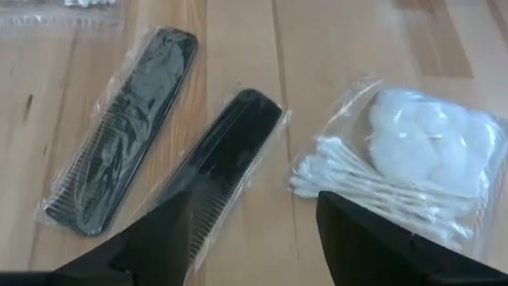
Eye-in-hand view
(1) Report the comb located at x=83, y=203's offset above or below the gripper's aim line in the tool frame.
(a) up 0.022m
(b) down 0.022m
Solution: b
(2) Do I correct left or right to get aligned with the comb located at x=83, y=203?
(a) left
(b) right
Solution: a
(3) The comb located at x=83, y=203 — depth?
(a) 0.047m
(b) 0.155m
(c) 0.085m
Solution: b
